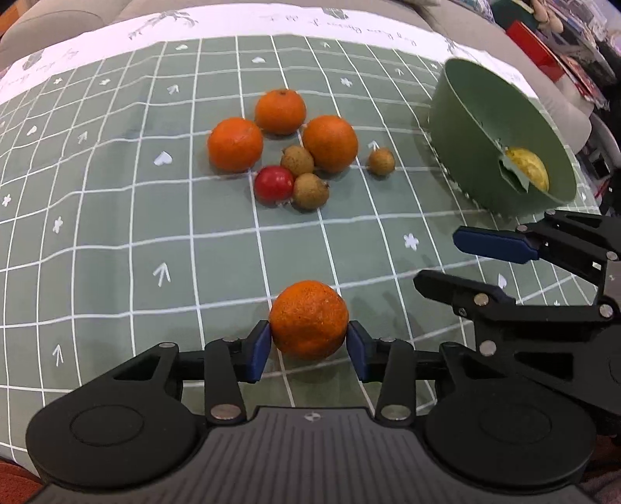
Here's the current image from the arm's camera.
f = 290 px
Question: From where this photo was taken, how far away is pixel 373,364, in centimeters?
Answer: roughly 10.1 cm

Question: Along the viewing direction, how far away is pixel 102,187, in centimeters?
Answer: roughly 18.4 cm

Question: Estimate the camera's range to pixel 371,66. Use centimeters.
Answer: roughly 31.5 cm

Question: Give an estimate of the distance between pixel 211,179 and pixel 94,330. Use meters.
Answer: roughly 0.143 m

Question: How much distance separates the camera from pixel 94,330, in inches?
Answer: roughly 5.9 in

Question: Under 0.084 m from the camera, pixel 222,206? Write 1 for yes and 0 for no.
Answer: 0

